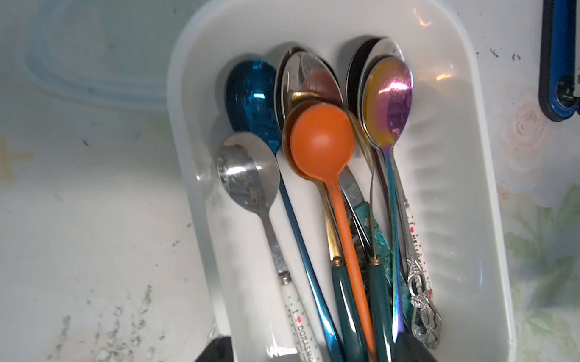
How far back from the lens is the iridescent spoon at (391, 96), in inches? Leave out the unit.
7.2
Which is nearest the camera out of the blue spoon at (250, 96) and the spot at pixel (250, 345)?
blue spoon at (250, 96)
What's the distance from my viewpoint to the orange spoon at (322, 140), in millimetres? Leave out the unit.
178
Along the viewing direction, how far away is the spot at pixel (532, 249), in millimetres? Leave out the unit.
247
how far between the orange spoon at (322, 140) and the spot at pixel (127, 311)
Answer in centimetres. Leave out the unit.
15.6
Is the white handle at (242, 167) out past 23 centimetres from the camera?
Nope.
